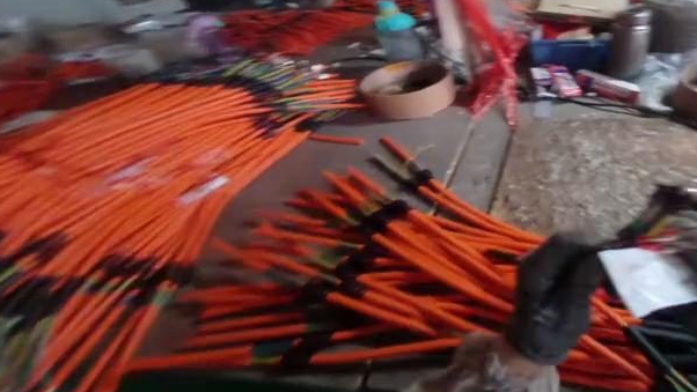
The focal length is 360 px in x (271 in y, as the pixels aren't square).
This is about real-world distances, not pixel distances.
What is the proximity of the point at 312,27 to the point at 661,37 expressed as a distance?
4.357 feet

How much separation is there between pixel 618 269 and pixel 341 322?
42.6 centimetres

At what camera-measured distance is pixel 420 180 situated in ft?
2.217

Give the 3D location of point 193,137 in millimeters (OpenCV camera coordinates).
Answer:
(-249, -143, 784)

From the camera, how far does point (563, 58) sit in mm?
705

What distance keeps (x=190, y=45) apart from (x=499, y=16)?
106.6cm

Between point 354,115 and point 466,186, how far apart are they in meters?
0.432

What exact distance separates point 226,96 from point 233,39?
0.885 meters

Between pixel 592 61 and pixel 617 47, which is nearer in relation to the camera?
pixel 617 47

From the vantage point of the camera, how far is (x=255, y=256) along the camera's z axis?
64.6cm

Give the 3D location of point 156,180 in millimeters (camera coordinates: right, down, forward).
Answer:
(-282, -49, 784)

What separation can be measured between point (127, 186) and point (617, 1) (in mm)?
1208

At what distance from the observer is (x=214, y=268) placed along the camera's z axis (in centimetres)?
75.2

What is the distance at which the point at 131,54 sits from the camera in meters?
1.450

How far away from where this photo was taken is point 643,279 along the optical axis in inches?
6.46

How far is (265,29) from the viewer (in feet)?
4.998

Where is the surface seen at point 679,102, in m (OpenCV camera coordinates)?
(0.629, -0.217, 0.523)

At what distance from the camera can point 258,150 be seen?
0.854m

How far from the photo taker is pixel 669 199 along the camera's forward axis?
0.478ft
